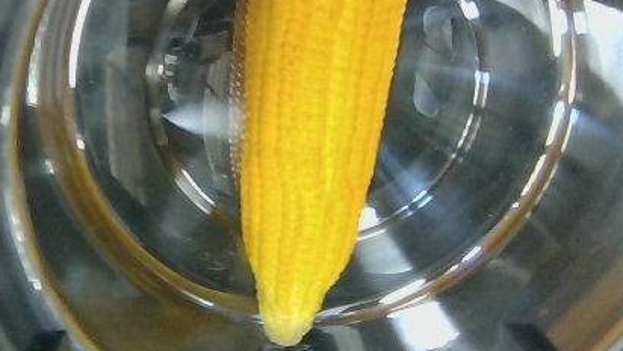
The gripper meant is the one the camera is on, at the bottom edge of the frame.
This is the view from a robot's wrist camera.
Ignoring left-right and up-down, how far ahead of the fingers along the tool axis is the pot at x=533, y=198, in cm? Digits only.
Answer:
10.4
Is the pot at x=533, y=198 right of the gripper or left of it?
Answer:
right
